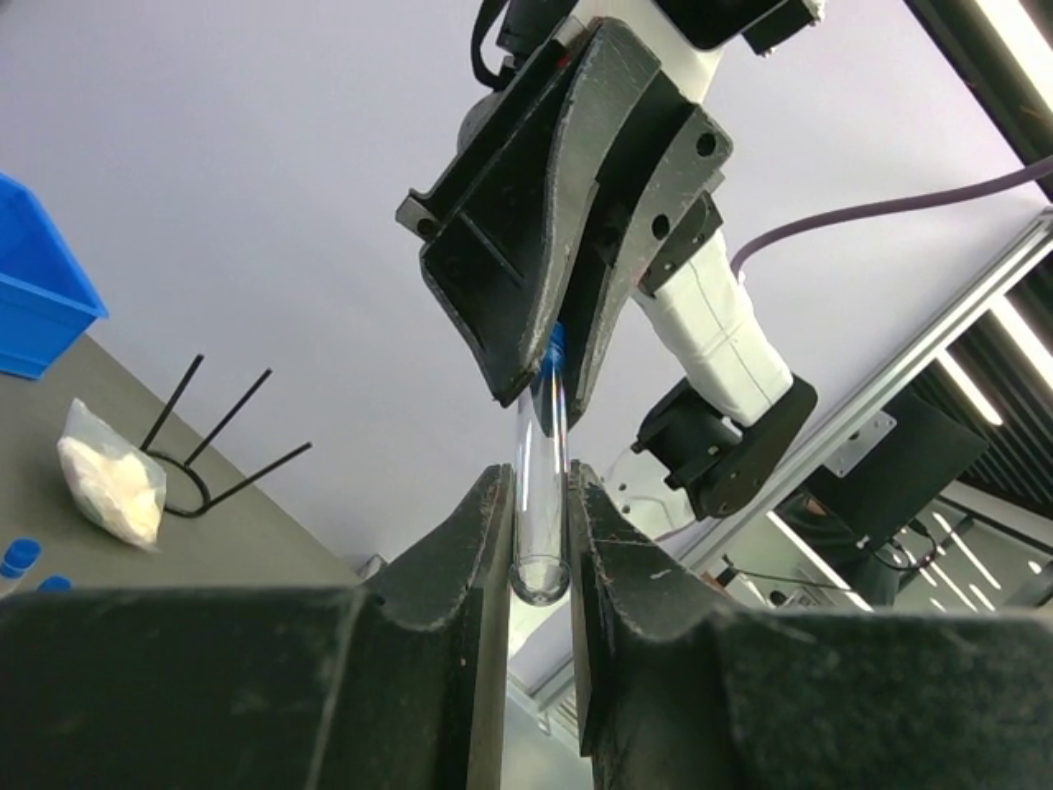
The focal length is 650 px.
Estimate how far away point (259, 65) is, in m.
0.70
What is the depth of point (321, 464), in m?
0.78
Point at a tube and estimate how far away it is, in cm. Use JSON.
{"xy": [538, 566], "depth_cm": 12.1}
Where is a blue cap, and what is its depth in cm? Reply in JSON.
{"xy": [23, 552], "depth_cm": 31.1}
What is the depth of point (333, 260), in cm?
74.0
